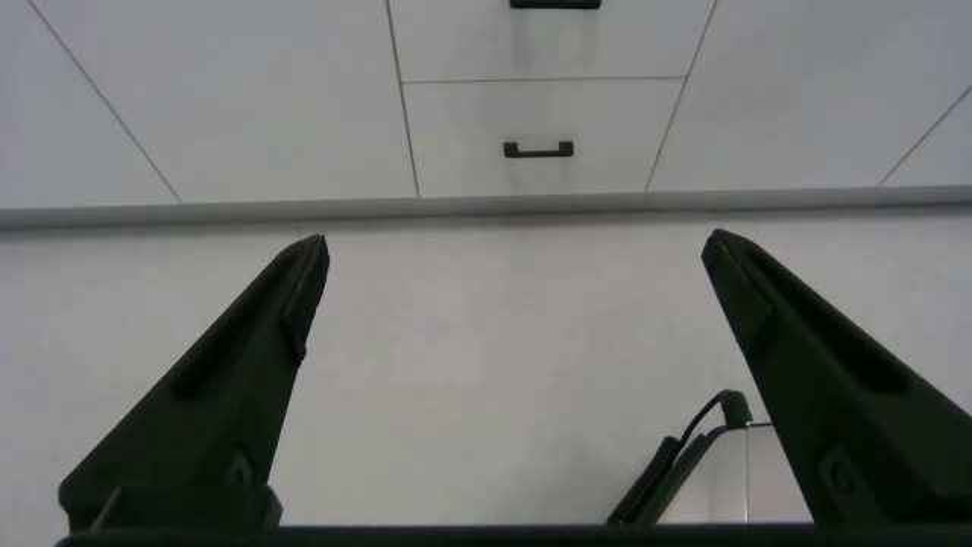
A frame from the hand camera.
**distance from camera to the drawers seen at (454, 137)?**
approx. 0.666 m

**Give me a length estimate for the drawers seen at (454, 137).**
approx. 0.343 m

